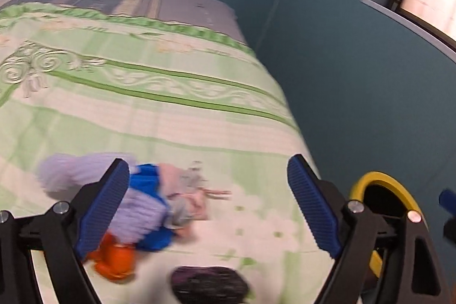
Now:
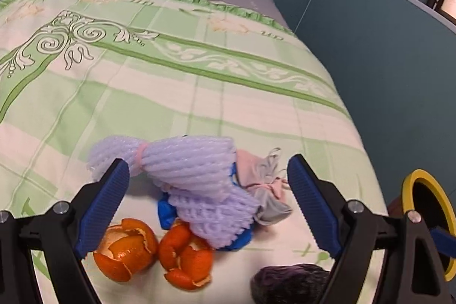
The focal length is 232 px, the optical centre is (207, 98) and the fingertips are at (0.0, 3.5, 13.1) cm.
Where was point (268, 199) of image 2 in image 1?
[183, 207]
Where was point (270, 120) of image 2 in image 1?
[201, 135]
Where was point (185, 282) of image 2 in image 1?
[108, 273]
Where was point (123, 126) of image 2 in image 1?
[68, 146]
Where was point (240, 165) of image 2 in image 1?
[164, 177]
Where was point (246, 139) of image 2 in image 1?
[174, 153]
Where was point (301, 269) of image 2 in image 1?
[207, 271]
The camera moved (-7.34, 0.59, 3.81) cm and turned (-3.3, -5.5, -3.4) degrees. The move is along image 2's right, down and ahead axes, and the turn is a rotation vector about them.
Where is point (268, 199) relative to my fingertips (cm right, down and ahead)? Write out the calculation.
Same point in image 1: (183, 207)
Lens distortion: too large to triangulate
Estimated depth ≈ 20.3 cm
Right of the camera ≈ 5.9 cm
Down from the camera ≈ 9.8 cm
From the fingertips = (right, down, depth) - fingertips = (5.9, 9.8, 20.3) - (0.0, 3.5, 13.1) = (5.9, 6.3, 7.2) cm
Would the fingertips close on that exact spot? no
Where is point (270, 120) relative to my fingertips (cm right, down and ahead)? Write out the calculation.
Same point in image 1: (201, 135)
Lens distortion: small
With the camera's turn undone = (201, 135) rotated by (3.3, 5.5, 3.4) degrees = (221, 122)
Disparity in x = 221 - 270 = -49 px
Pixels from centre = 221 - 207 = 14 px
Depth = (focal length * move right - pixels from centre * move ahead) / disparity = (232 * (-7.34) - 14 * 3.81) / (-49) = (-1702.88 - 53.34) / (-49) = -1756.22 / (-49) = 35.8 cm
Right of the camera ≈ 9.9 cm
Down from the camera ≈ 3.5 cm
From the fingertips = (right, down, depth) - fingertips = (9.9, 3.5, 35.8) - (0.0, 3.5, 13.1) = (9.9, 0.0, 22.7) cm
Would the fingertips close on that exact spot? no
